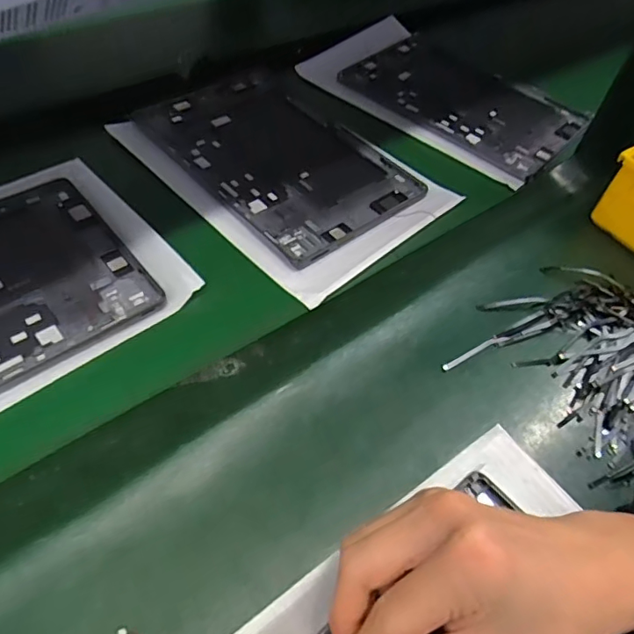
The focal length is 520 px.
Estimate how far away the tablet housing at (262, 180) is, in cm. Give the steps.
Opposite edges: (132, 117), (426, 190)
Actual size ~ 29.2 cm
Size in pixels = sqrt((426 - 132)**2 + (190 - 117)**2) = 303 px
Depth = focal length * actual size / size in pixels = 520 * 29.2 / 303 = 50.1 cm
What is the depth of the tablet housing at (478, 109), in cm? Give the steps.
Opposite edges: (367, 57), (559, 152)
Actual size ~ 24.8 cm
Size in pixels = sqrt((559 - 367)**2 + (152 - 57)**2) = 214 px
Depth = focal length * actual size / size in pixels = 520 * 24.8 / 214 = 60.3 cm
